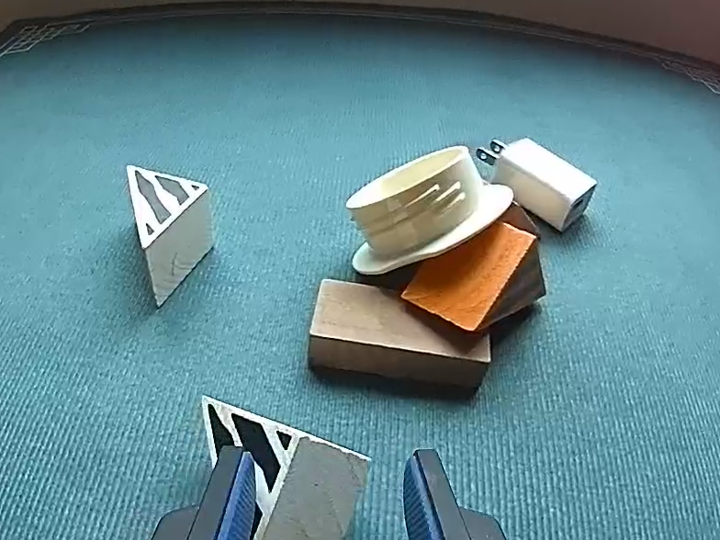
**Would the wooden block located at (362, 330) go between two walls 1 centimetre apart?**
No

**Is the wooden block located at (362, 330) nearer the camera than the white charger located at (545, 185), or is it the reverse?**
wooden block

